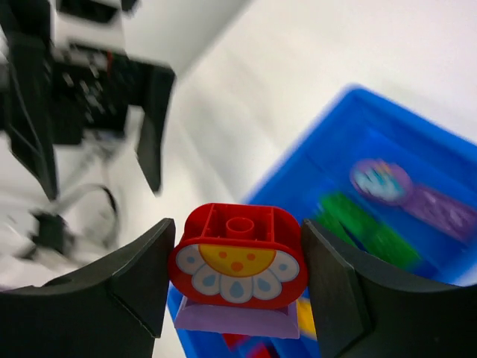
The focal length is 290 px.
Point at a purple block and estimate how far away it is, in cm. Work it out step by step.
Pixel: (277, 324)
Opposite edges: (177, 315), (297, 320)
Span in pixels = sqrt((297 - 177)^2 + (320 - 315)^2) = 120 px
True span ≈ 5.9 cm
Depth = focal length * true span / span in pixels = 290 * 5.9 / 120 = 14.3 cm
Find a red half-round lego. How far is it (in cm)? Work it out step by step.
Pixel: (237, 256)
Opposite edges: (173, 251), (303, 260)
Span in pixels = sqrt((303 - 173)^2 + (260 - 251)^2) = 130 px
True span ≈ 5.6 cm
Depth = focal length * true span / span in pixels = 290 * 5.6 / 130 = 12.5 cm
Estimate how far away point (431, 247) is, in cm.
29.3
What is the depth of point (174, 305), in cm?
36.2
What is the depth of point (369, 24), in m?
0.433
